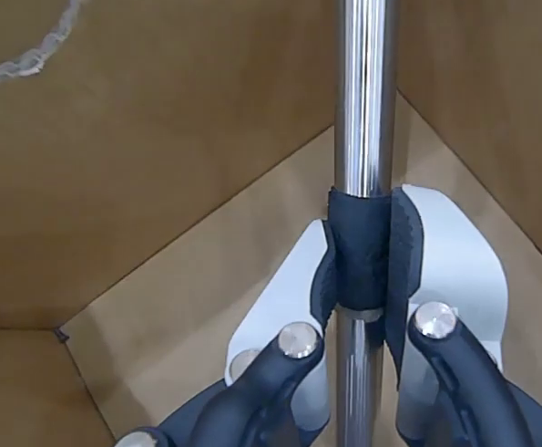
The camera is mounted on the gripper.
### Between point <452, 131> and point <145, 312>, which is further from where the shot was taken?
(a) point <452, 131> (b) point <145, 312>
b

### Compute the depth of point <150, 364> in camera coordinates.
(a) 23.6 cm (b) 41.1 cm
a

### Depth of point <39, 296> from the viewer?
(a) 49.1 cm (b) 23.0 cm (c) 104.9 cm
b

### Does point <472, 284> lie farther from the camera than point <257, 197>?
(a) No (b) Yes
a

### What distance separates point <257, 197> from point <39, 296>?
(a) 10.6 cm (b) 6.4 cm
a

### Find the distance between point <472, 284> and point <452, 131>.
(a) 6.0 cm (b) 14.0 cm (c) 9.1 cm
b

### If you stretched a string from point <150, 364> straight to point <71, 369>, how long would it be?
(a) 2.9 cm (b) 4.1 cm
b

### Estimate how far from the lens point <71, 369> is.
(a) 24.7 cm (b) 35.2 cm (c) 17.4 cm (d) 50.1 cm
a

